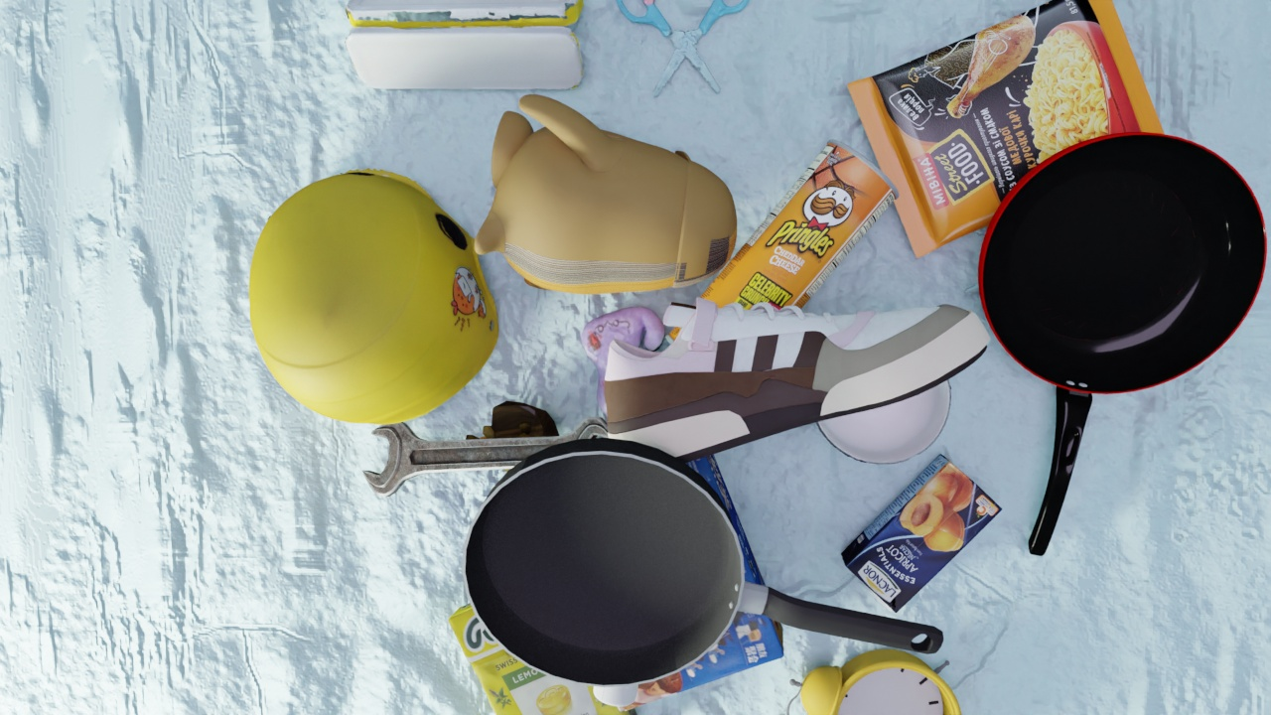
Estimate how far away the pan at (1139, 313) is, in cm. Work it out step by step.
Opposite edges: (1195, 143), (1033, 554)
Physical size across the line of sight ≈ 36.5 cm
Size in pixels = √((1195 − 1033)² + (554 − 143)²) = 442 px
Focal length ≈ 910 px
Distance from the camera = focal length × physical size / size in pixels = 910 × 36.5 / 442 = 75.1 cm
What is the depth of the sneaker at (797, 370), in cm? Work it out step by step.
Opposite edges: (605, 421), (984, 326)
Physical size across the line of sight ≈ 30.0 cm
Size in pixels = √((984 − 605)² + (421 − 326)²) = 391 px
Distance from the camera = focal length × physical size / size in pixels = 910 × 30.0 / 391 = 69.8 cm
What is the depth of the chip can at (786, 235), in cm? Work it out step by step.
Opposite edges: (851, 149), (719, 306)
Physical size across the line of sight ≈ 17.4 cm
Size in pixels = √((851 − 719)² + (306 − 149)²) = 205 px
Distance from the camera = focal length × physical size / size in pixels = 910 × 17.4 / 205 = 77.2 cm
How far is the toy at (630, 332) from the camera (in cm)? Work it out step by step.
Opposite edges: (665, 327), (598, 405)
Physical size across the line of sight ≈ 9.2 cm
Size in pixels = √((665 − 598)² + (405 − 327)²) = 103 px
Distance from the camera = focal length × physical size / size in pixels = 910 × 9.2 / 103 = 81.3 cm
